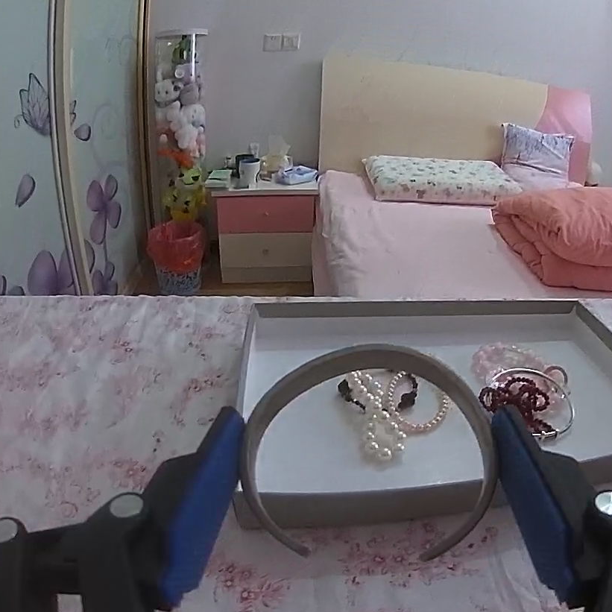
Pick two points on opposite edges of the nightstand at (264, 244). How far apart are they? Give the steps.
True span: about 45.7 cm
Opposite edges: (264, 180), (265, 282)
Span in the image = sqrt((265 - 264)^2 + (282 - 180)^2) = 102 px
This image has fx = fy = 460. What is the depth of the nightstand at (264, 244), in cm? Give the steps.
Distance from the camera = focal length * true span / span in the image = 460 * 45.7 / 102 = 206.1 cm
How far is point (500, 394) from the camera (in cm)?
32.7
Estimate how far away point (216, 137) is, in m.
2.040
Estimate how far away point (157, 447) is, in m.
0.271
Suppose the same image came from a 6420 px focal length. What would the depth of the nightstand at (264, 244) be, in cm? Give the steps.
Distance from the camera = focal length * true span / span in the image = 6420 * 45.7 / 102 = 2876.4 cm
